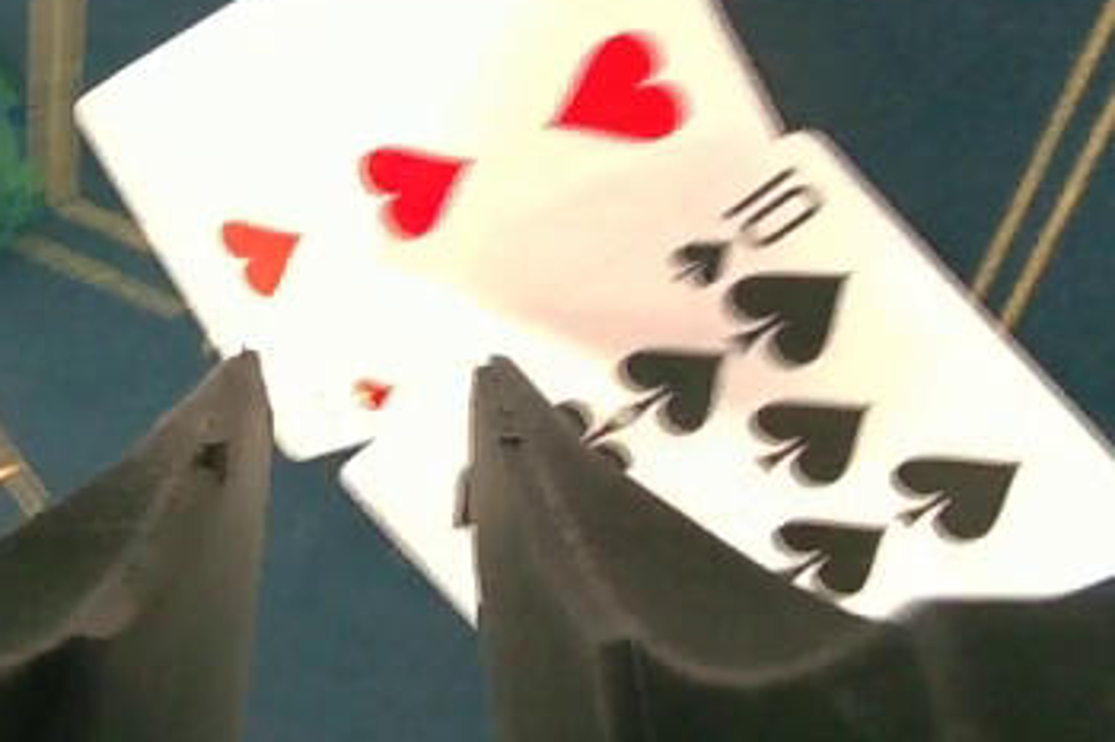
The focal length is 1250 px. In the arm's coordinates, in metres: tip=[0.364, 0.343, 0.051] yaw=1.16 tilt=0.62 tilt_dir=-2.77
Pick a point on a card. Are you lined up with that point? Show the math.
Card: at (316, 128)
Going straight down, the gripper lands at: (444, 302)
Offset right in the picture ≈ -0.019 m
Offset up in the picture ≈ 0.022 m
Picture right, in the arm's axes = (cos(yaw), sin(yaw)) = (cos(1.16), sin(1.16)) = (0.399, 0.917)
Picture up, in the arm's axes = (-sin(yaw), cos(yaw)) = (-0.917, 0.399)
Move = offset right × picture right + offset up × picture up = -0.019 × (0.399, 0.917) + 0.022 × (-0.917, 0.399) = (-0.028, -0.009) m
Goal = tip + move = (0.364, 0.343) + (-0.028, -0.009) = (0.336, 0.334) m
Distance to move = √((-0.028)² + (-0.009)²) = 0.029 m
Lined up (within 0.02 m)? 0.029 ≥ 0.02, so no
